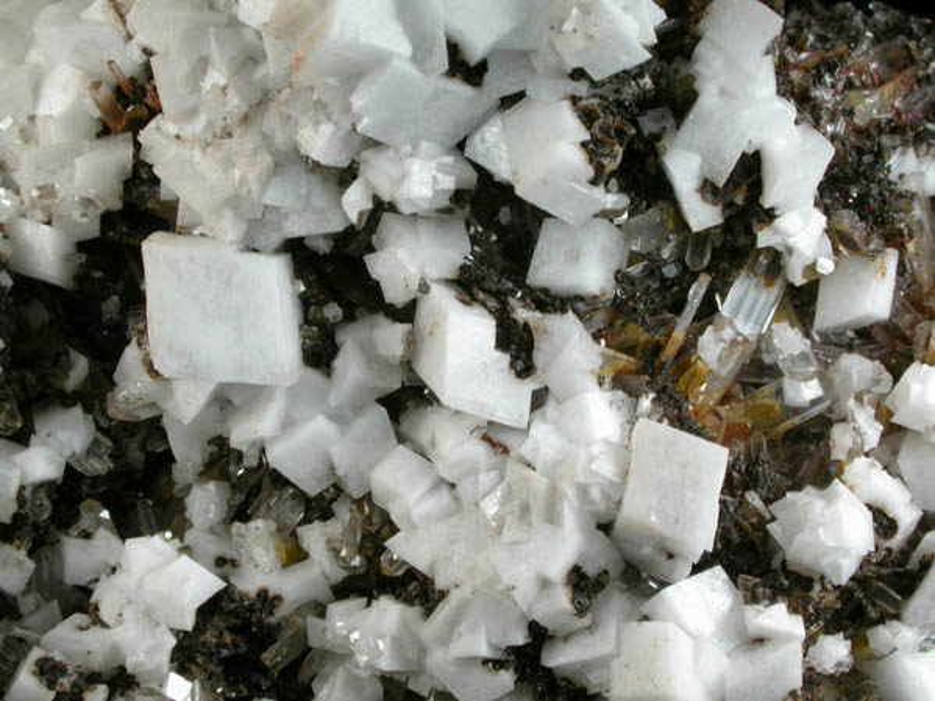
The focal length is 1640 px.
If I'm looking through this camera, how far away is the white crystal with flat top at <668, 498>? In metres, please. 0.100 metres
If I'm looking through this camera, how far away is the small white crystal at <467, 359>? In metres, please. 0.103 metres
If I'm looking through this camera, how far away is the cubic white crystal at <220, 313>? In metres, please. 0.103 metres
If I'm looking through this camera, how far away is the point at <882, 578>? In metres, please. 0.105 metres
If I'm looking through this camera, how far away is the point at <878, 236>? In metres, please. 0.110 metres
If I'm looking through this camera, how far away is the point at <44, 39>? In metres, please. 0.109 metres
